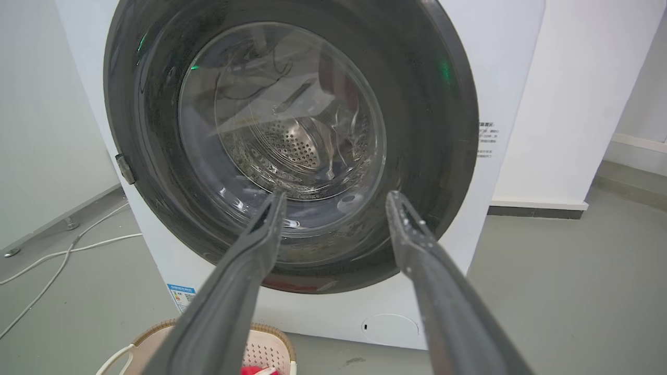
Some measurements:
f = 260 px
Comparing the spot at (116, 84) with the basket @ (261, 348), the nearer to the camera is the spot at (116, 84).
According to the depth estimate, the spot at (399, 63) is 10.3 in from the camera.
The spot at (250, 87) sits 14.3 in from the camera.
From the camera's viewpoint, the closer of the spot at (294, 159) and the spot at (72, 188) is the spot at (294, 159).
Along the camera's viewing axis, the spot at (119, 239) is 38.3 in out.
